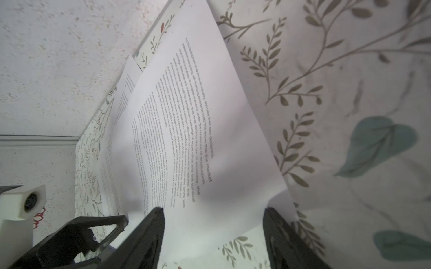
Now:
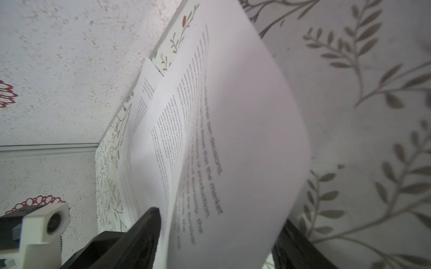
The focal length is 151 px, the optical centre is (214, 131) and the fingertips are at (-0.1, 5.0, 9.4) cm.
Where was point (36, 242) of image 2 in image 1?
[12, 218]
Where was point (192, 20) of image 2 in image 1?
[169, 28]
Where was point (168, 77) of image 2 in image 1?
[146, 74]
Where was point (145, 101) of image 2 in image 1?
[126, 95]
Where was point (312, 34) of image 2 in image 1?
[245, 51]
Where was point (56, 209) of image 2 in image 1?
[34, 189]
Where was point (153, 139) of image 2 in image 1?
[133, 131]
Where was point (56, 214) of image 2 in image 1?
[33, 193]
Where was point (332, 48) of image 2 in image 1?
[255, 62]
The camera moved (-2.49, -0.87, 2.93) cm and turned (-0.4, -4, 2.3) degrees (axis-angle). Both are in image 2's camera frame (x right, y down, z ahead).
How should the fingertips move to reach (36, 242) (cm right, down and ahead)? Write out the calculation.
Same point in image 1: (12, 218)
Lens distortion: small
With the camera's turn undone = (12, 218) rotated by (0.4, 4, -2.3) degrees = (43, 217)
Disparity in y = 217 - 242 = -25 px
Pixels from centre = 217 - 131 = 86 px
Depth = (focal length · move down - pixels from centre · move ahead) / disparity = (151 · (-0.87) - 86 · 2.93) / (-25) = (-131.37 - 251.98) / (-25) = -383.35 / (-25) = 15.3 cm
Right of the camera ≈ -18.1 cm
Down from the camera ≈ 10.6 cm
From the fingertips = (right, down, depth) - fingertips = (-18.1, 10.6, 15.3) - (-0.1, 5.0, 9.4) = (-18.0, 5.6, 5.9) cm
If I closed now, would that point be between the fingertips? no
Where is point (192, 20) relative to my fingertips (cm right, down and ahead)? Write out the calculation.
Same point in image 1: (169, 28)
Lens distortion: small
With the camera's turn undone = (169, 28) rotated by (0.4, 4, -2.3) degrees = (176, 30)
Disparity in x = 176 - 192 = -16 px
Pixels from centre = 176 - 214 = -38 px
Depth = (focal length · move right - pixels from centre · move ahead) / disparity = (151 · (-2.49) - (-38) · 2.93) / (-16) = (-375.99 - (-111.34)) / (-16) = -264.65 / (-16) = 16.5 cm
Right of the camera ≈ -2.4 cm
Down from the camera ≈ -11.3 cm
From the fingertips = (right, down, depth) - fingertips = (-2.4, -11.3, 16.5) - (-0.1, 5.0, 9.4) = (-2.3, -16.3, 7.1) cm
If I closed now, would that point be between the fingertips? no
